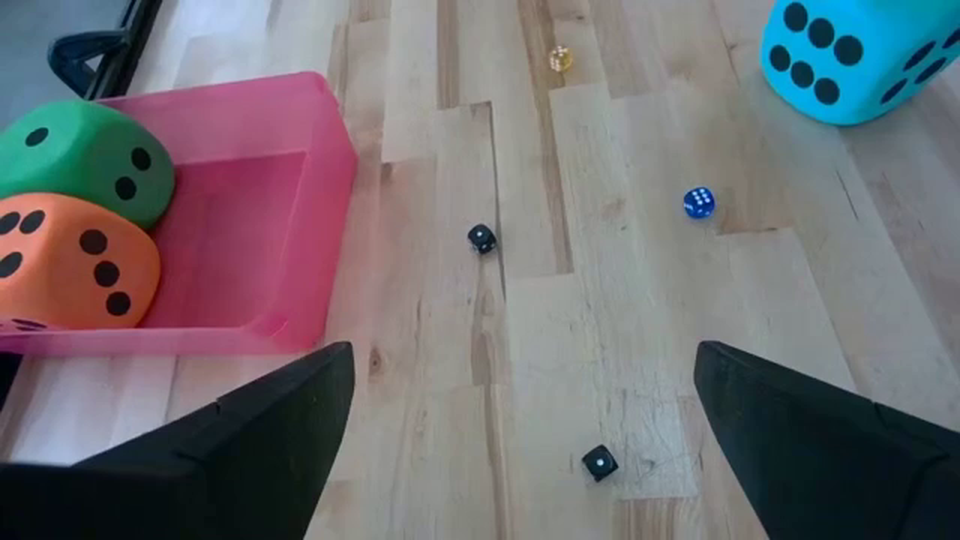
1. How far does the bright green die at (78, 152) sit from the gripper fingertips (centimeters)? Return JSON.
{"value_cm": 36.6}
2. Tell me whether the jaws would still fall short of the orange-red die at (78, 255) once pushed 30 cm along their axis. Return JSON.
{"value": false}
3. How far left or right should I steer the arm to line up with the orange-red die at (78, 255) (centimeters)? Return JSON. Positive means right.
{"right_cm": -26.1}
